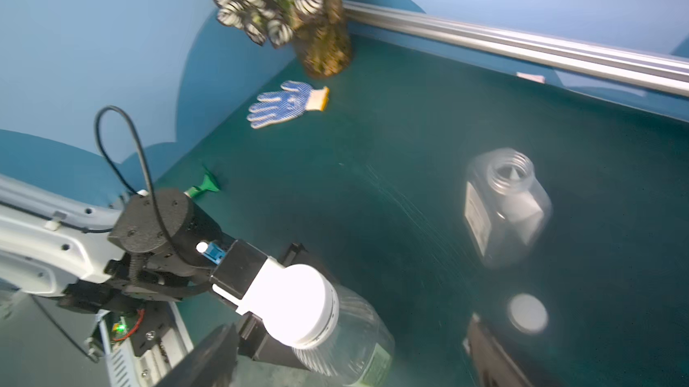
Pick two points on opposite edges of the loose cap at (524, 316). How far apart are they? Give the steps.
Real size ≈ 4.2 cm
Edge pixels: (515, 326), (540, 301)
Size in pixels = √((540 − 515)² + (326 − 301)²) = 35 px
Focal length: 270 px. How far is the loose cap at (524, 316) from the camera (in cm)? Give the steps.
Distance from the camera = focal length × real size ÷ size in pixels = 270 × 4.2 ÷ 35 = 32.4 cm
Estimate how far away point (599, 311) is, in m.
0.317
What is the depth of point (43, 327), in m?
0.547
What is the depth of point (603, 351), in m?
0.299
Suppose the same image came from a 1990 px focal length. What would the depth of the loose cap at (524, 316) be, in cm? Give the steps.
Distance from the camera = focal length × real size ÷ size in pixels = 1990 × 4.2 ÷ 35 = 238.8 cm
